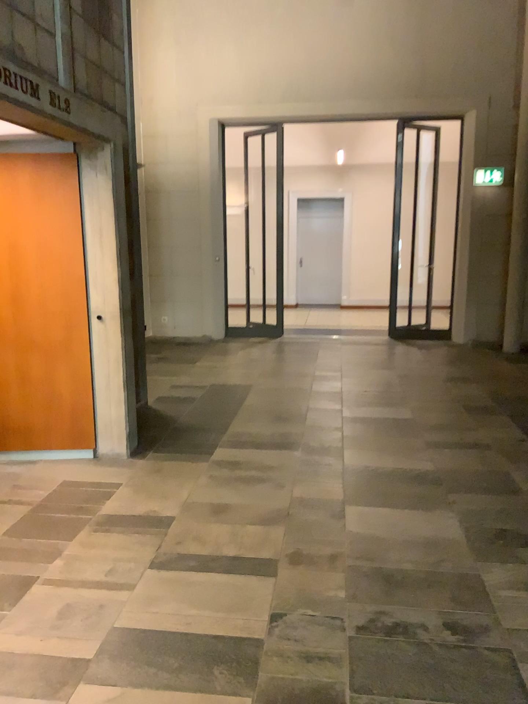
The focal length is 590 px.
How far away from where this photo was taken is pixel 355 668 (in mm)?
2033

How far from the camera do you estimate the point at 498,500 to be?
3277 mm

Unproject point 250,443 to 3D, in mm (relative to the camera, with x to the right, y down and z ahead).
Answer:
(-92, 715, 4254)

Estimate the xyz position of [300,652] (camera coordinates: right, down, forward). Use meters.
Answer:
(0.13, 1.10, 2.10)

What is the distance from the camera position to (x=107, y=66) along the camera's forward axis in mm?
4395

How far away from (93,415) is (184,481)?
86cm

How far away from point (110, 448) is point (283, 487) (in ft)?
4.22

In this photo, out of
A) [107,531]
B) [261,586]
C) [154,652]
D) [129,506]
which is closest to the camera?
[154,652]

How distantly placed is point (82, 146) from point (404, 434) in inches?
117

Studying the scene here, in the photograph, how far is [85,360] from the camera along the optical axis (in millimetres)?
3945

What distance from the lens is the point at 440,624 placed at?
2.25 meters

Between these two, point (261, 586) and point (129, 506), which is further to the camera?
point (129, 506)

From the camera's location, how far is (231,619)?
7.51 ft

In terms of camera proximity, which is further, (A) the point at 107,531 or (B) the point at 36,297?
(B) the point at 36,297

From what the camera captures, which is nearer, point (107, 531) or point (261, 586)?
point (261, 586)

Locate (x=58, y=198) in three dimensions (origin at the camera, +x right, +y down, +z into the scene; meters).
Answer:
(-1.31, -0.93, 3.73)

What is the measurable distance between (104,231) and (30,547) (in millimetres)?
1945

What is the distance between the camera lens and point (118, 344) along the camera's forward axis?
3924 millimetres

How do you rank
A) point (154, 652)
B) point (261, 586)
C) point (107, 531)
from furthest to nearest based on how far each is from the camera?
point (107, 531) → point (261, 586) → point (154, 652)

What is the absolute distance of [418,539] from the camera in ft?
9.42

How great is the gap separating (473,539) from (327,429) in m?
1.75

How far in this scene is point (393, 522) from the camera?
9.97ft

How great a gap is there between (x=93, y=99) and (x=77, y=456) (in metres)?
2.44
